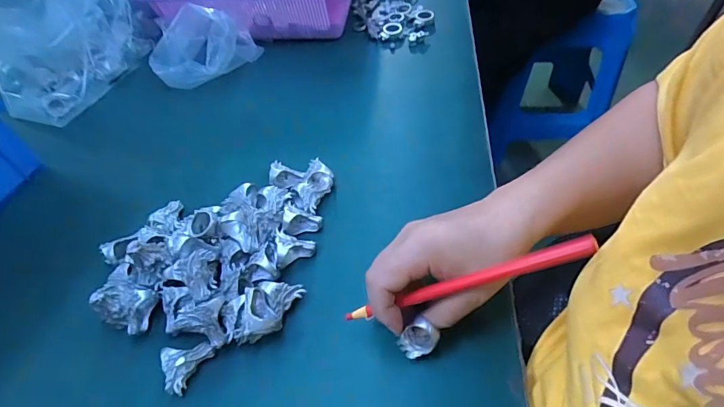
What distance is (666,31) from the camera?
4.225ft

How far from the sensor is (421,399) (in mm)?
309

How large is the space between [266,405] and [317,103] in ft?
1.248

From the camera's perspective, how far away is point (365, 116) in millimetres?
577

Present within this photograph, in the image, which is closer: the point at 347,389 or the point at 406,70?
the point at 347,389

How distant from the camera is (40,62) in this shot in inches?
21.16

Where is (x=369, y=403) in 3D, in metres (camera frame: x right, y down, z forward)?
(0.006, 0.152, 0.312)

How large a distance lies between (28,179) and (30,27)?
0.738 feet

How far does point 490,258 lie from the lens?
263 millimetres

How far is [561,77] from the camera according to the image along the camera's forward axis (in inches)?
56.12

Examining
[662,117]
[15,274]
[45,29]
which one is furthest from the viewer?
[45,29]

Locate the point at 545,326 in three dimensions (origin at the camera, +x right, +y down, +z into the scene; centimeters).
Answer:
(14.7, 9.8, 33.0)

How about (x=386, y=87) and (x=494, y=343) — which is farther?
(x=386, y=87)

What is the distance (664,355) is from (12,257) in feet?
1.715

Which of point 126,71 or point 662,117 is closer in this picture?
point 662,117

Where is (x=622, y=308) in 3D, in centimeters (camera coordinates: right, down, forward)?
(12.3, 5.0, 19.5)

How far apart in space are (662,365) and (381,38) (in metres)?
0.481

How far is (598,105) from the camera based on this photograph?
3.663 feet

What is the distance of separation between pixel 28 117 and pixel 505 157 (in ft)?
3.532

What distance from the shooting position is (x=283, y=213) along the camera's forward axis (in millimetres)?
373

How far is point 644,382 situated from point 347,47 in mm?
485

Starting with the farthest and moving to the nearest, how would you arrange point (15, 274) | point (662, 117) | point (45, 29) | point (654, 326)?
point (45, 29) → point (15, 274) → point (662, 117) → point (654, 326)

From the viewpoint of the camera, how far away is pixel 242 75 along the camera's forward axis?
552 millimetres
